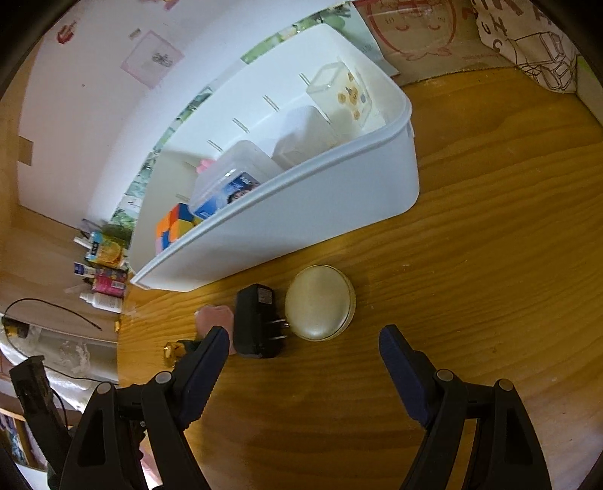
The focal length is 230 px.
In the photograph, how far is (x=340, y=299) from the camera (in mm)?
148

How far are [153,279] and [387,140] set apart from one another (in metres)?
0.23

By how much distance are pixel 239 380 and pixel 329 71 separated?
0.30 meters

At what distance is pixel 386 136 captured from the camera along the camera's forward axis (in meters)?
0.08

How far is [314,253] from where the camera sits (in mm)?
186

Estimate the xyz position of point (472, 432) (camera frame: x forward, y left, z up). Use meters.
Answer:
(0.087, -0.104, -0.103)

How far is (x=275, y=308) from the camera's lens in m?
0.19

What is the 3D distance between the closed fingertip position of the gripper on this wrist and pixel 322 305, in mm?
28

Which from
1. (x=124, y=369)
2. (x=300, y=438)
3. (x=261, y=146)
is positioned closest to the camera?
(x=300, y=438)

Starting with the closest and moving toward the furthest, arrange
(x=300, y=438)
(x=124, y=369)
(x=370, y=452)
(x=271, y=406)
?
(x=370, y=452) < (x=300, y=438) < (x=271, y=406) < (x=124, y=369)

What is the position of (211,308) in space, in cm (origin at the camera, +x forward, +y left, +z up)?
(21.6, 9.3, -4.2)

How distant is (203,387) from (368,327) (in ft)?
0.36

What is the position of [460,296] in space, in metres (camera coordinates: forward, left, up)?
(0.120, -0.096, -0.018)

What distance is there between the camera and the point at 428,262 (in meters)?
0.14

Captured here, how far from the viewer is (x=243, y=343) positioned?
170mm

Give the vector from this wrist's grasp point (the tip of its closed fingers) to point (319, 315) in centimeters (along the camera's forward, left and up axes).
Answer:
(2.3, -0.8, 0.4)

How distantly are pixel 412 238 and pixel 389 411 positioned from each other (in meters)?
0.12

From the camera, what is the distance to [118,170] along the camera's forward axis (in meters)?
0.31

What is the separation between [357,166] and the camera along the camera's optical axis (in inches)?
3.84

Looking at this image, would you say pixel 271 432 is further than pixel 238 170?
Yes

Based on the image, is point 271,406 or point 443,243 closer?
point 443,243

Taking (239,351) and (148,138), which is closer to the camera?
(239,351)

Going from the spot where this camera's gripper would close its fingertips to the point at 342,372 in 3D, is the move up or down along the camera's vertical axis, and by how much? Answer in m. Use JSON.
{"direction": "down", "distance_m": 0.037}

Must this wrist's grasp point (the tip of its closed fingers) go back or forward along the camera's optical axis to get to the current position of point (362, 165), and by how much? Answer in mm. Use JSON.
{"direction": "back", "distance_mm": 32}

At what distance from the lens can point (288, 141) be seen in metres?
0.16

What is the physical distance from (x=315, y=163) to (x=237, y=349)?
14.9 cm

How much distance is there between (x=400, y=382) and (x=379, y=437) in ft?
0.25
